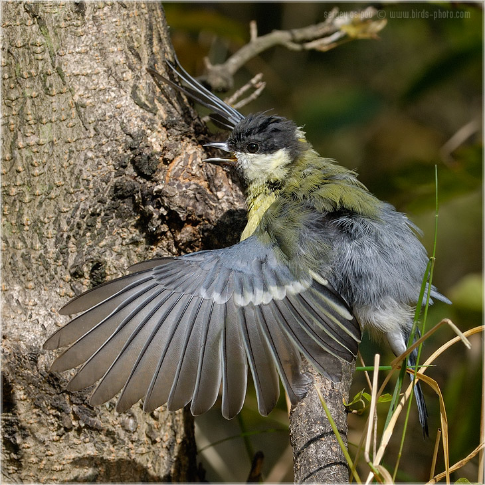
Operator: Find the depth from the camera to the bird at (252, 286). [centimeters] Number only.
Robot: 23.5
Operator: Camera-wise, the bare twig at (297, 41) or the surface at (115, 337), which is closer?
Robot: surface at (115, 337)
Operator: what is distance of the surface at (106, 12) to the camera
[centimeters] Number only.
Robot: 24.7
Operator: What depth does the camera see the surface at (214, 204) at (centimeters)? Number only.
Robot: 24.8
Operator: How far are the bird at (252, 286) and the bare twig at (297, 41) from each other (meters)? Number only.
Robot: 0.127
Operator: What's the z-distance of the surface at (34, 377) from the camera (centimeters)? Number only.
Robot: 23.2
